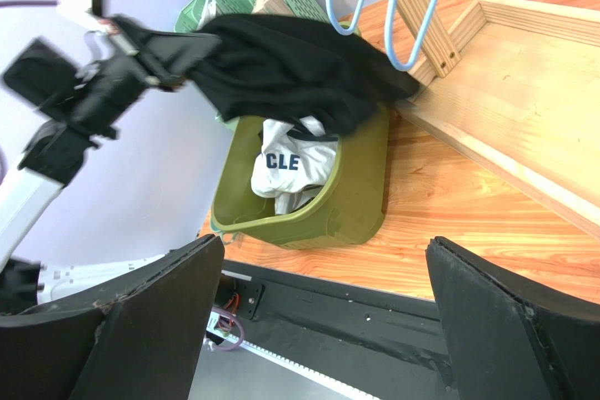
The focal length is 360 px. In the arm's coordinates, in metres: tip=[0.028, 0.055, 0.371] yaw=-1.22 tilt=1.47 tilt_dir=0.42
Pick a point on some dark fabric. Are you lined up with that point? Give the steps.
Dark fabric: at (286, 71)
Going straight down, the gripper lands at: (518, 353)
Offset right in the picture ≈ -0.141 m
Offset up in the picture ≈ 0.327 m
Picture right, in the arm's axes = (cos(yaw), sin(yaw)) = (cos(-1.22), sin(-1.22)) = (0.344, -0.939)
Picture up, in the arm's axes = (-sin(yaw), cos(yaw)) = (0.939, 0.344)
Move = offset right * picture right + offset up * picture up = -0.141 * (0.344, -0.939) + 0.327 * (0.939, 0.344) = (0.259, 0.245) m
Goal = tip + move = (0.028, 0.055) + (0.259, 0.245) = (0.287, 0.300) m
Length of the move = sqrt(0.259^2 + 0.245^2) = 0.357 m
Lined up (within 0.02 m)? 0.357 >= 0.02, so no
